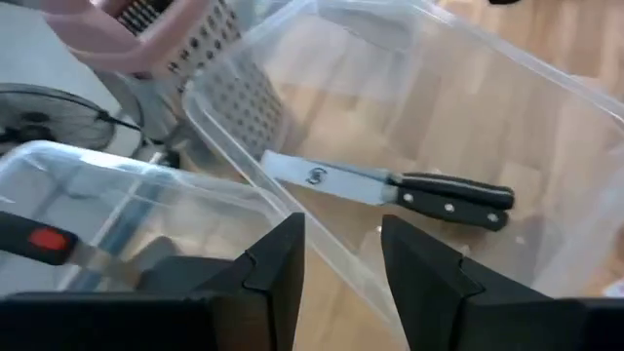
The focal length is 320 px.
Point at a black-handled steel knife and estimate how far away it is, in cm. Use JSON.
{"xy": [455, 200], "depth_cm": 28.3}
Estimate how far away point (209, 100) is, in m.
0.258
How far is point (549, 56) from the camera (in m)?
0.402
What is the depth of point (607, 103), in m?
0.354
